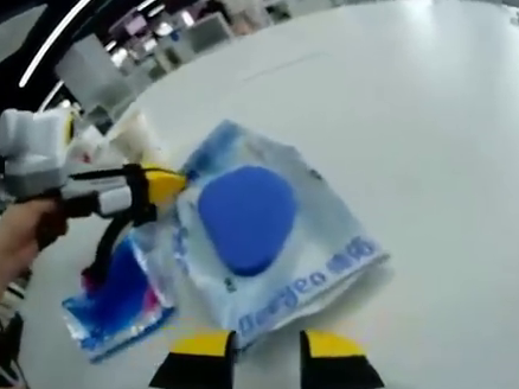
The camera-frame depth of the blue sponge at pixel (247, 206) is 19 cm.
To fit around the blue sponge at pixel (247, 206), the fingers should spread 7 cm.
